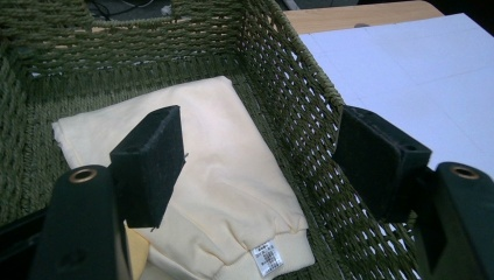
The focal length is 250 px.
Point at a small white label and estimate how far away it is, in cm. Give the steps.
Position in the image: (266, 256)
Opposite edges: (256, 263), (277, 253)
Apparent size = sqrt((277 - 256)^2 + (263 - 253)^2) = 23 px
Actual size: about 1.8 cm
Depth = focal length * actual size / apparent size = 250 * 1.8 / 23 = 19.6 cm
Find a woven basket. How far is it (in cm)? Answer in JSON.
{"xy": [80, 63], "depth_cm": 29.2}
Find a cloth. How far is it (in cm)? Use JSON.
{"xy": [233, 210], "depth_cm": 20.2}
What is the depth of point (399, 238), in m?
0.162
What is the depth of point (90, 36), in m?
0.271
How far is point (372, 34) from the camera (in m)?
0.461
